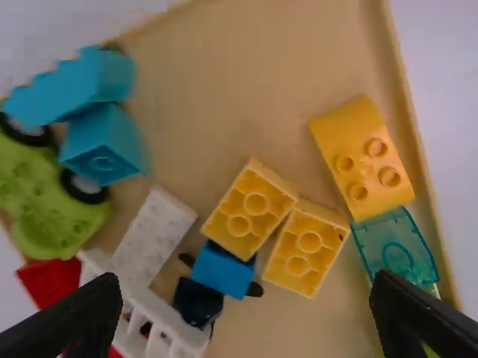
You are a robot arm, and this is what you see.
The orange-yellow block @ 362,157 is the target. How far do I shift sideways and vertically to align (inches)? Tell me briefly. Just 2.2 inches right and 0.8 inches up.
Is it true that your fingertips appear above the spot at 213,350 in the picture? Yes.
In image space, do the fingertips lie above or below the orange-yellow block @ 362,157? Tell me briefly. The fingertips appear below the orange-yellow block @ 362,157 in the 2D image.
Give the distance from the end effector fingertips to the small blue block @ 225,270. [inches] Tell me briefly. Looks like 2.8 inches.
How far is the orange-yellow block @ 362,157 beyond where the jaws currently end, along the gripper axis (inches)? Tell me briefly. Roughly 2.5 inches.
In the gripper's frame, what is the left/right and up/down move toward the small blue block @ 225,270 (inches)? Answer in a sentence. It's 0.5 inches left and 1.7 inches down.
